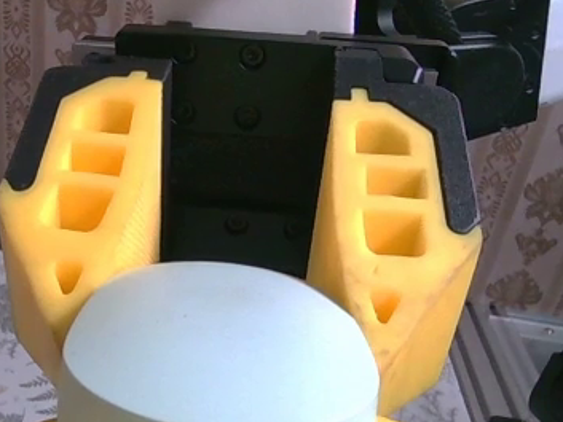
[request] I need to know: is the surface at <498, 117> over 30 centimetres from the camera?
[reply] nope
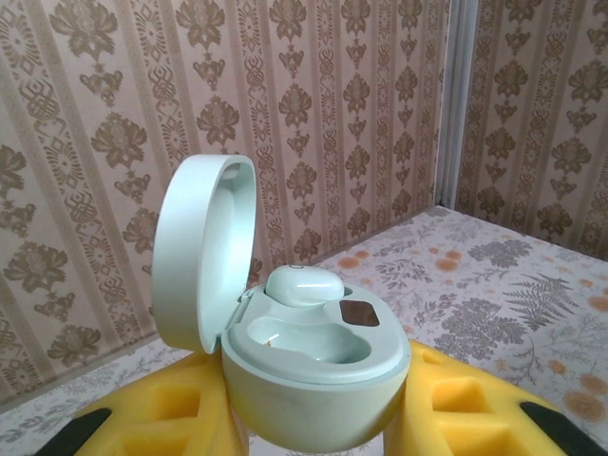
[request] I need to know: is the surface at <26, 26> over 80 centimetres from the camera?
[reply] nope
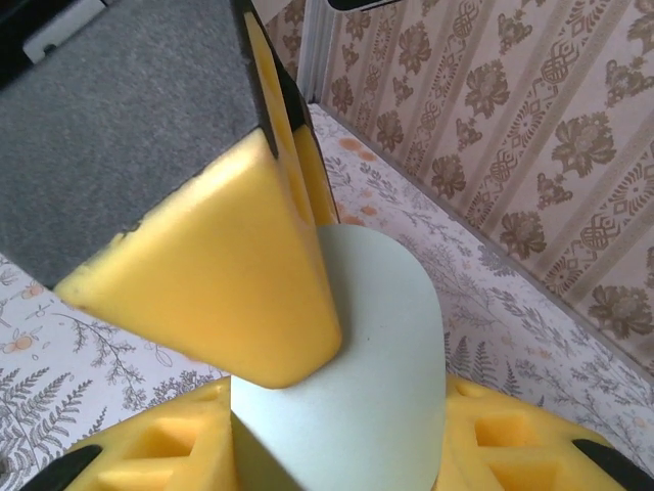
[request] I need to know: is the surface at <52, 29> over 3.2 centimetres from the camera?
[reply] yep
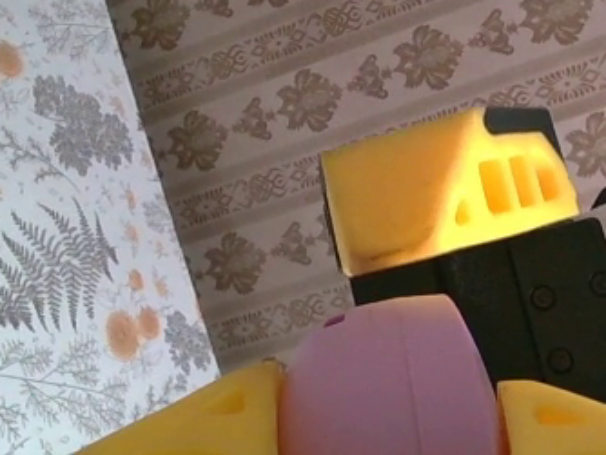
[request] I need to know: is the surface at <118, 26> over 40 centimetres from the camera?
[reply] yep
